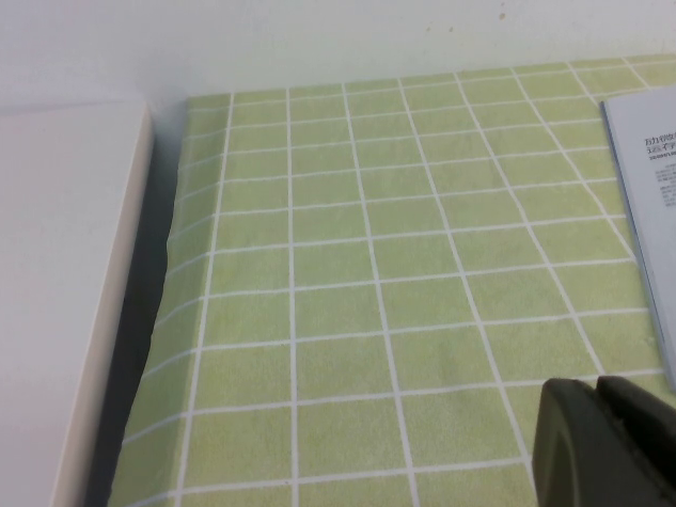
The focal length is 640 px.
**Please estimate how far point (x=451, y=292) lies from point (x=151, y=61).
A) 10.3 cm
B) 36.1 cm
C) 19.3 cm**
B

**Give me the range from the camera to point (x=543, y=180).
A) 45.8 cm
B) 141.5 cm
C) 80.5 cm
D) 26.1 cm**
A

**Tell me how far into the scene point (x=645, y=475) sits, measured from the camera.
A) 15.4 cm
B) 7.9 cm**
B

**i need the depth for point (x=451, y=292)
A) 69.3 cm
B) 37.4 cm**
B

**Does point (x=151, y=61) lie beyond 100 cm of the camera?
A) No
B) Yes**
A

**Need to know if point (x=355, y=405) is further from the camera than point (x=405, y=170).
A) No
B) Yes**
A

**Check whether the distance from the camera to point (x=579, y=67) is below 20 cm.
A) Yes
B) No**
B

